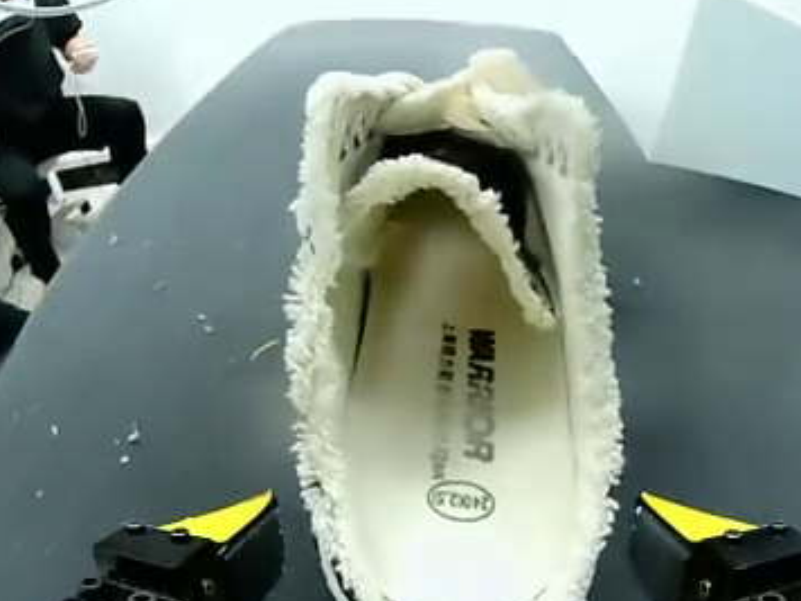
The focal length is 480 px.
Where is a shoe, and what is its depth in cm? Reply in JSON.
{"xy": [446, 305], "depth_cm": 15.8}
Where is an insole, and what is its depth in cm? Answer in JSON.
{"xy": [455, 410], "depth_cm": 13.6}
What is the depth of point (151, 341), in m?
0.17
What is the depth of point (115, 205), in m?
0.24
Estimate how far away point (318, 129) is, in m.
0.10
